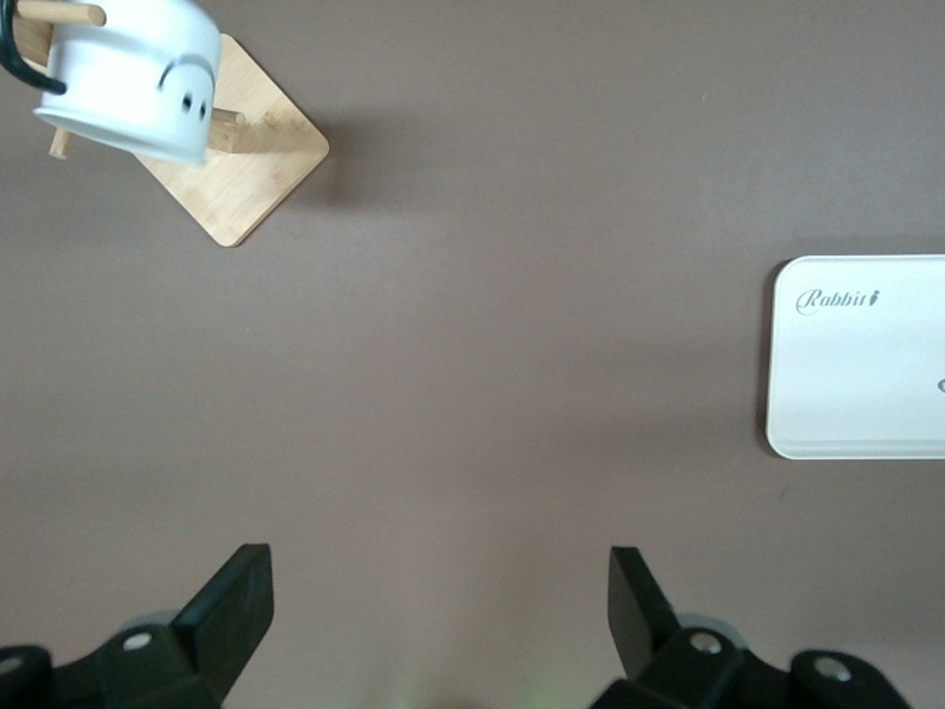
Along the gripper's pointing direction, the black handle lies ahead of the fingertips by 6.4 in.
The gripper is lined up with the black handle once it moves 8.8 in to the left and 7.8 in up.
